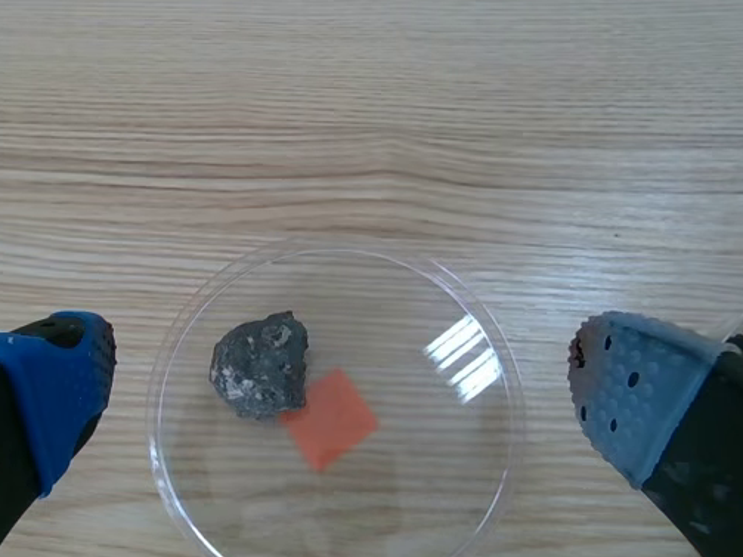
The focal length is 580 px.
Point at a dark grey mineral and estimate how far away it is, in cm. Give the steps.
Location: (259, 367)
Edge pixels: (259, 321), (259, 418)
Size in pixels = 418 - 321 = 97 px
Physical size: about 2.6 cm
Depth = focal length * physical size / size in pixels = 580 * 2.6 / 97 = 15.5 cm
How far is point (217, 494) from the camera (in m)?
0.154
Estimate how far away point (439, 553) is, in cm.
14.5
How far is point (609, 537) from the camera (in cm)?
14.2
